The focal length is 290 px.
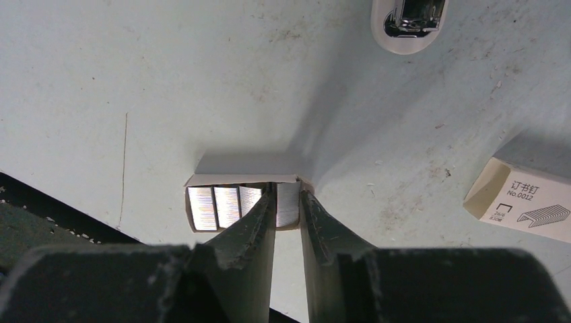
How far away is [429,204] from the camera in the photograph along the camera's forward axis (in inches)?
6.30

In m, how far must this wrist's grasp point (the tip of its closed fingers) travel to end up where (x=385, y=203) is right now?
0.056

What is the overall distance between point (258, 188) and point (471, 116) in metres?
0.108

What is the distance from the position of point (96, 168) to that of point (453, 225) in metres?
0.201

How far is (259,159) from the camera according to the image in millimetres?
150

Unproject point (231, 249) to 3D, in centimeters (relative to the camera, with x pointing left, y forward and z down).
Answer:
(1.4, 7.5, 2.3)

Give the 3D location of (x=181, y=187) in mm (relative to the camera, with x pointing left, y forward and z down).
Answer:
(58, 158, 14)

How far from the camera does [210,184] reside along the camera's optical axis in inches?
5.81

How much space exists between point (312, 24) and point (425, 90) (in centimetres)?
5.9

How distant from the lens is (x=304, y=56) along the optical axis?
4.98 inches

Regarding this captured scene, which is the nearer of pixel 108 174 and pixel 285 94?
pixel 285 94

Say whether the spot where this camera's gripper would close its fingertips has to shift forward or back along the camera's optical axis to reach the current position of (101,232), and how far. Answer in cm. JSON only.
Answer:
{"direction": "forward", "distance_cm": 2.6}

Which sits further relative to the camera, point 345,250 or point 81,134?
point 81,134

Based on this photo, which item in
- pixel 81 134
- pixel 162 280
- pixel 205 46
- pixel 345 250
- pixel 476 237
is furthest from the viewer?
pixel 476 237

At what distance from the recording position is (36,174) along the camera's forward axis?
15.7cm

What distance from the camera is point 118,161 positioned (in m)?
0.152

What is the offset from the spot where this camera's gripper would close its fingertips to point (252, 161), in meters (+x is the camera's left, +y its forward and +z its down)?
(0.018, 0.001, -0.018)

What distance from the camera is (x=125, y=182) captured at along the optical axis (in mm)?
158

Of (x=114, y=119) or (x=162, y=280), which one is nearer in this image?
(x=162, y=280)

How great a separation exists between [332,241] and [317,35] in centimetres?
8.7

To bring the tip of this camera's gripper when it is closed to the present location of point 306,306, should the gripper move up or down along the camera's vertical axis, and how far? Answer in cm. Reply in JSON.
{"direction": "down", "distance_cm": 8.3}

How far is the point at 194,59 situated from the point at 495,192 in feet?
0.504

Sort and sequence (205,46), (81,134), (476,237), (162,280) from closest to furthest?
(162,280) → (205,46) → (81,134) → (476,237)

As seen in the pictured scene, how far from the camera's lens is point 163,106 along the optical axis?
13.8 cm

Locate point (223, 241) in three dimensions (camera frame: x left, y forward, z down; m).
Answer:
(0.018, 0.082, 0.023)

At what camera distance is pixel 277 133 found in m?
0.143

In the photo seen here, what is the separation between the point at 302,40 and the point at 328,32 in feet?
0.037
